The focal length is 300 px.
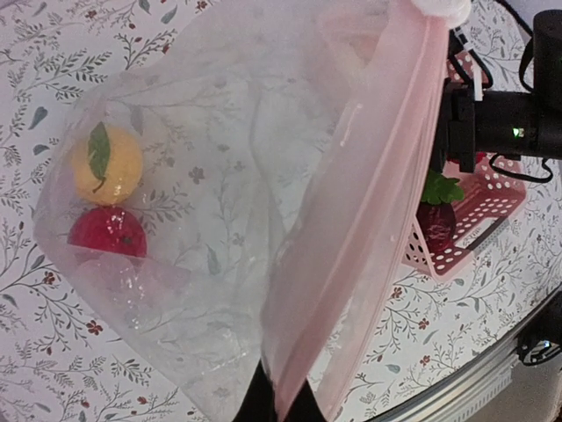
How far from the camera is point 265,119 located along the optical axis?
31.3cm

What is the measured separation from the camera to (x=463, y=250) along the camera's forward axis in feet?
0.950

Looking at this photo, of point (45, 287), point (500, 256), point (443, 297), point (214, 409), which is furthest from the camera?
point (500, 256)

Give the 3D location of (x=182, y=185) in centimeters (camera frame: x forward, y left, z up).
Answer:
(29.6, 9.8, 2.3)

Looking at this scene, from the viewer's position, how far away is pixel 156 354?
0.936 ft

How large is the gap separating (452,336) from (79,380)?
1.687 ft

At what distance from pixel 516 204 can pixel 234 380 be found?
41.1cm

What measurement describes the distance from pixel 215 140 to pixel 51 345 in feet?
1.023

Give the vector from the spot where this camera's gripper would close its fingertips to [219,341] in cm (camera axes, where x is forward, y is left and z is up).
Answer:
(20.3, 6.4, -9.3)

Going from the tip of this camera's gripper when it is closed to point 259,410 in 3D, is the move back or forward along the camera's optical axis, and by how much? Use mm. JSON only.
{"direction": "back", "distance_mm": 34}

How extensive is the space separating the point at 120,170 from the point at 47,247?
5.51 inches

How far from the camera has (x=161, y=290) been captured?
288 mm

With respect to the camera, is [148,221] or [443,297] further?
[443,297]

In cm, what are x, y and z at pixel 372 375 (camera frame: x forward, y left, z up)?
(34.2, -12.5, -22.4)

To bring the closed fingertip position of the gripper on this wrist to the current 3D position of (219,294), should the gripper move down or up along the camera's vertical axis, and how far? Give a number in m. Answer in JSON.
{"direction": "down", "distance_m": 0.039}

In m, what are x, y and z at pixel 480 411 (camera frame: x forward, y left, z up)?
(0.396, -0.394, -0.396)

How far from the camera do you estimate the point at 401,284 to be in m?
0.350

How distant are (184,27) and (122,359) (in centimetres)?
38.7

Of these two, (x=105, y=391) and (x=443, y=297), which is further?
(x=443, y=297)

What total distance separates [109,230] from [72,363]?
18.5 cm

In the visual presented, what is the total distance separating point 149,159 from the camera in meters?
0.289

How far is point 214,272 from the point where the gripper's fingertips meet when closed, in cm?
21.9

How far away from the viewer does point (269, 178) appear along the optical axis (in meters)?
0.312

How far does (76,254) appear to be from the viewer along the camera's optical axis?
263 mm

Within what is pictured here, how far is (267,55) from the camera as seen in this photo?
0.314 metres

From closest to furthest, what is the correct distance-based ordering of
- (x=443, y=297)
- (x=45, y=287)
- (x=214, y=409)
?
(x=45, y=287) → (x=214, y=409) → (x=443, y=297)
